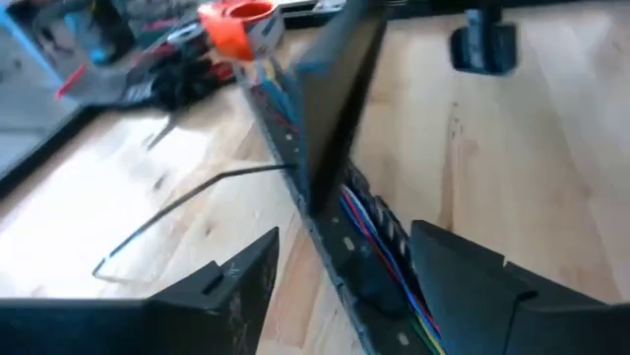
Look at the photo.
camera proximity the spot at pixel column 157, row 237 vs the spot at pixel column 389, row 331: the spot at pixel column 389, row 331
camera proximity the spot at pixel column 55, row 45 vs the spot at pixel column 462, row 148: the spot at pixel column 462, row 148
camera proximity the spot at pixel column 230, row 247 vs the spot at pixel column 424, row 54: the spot at pixel column 230, row 247
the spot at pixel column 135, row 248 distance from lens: 28 centimetres
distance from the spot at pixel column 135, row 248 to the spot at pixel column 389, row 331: 23 centimetres
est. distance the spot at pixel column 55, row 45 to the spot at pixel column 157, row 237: 386 centimetres
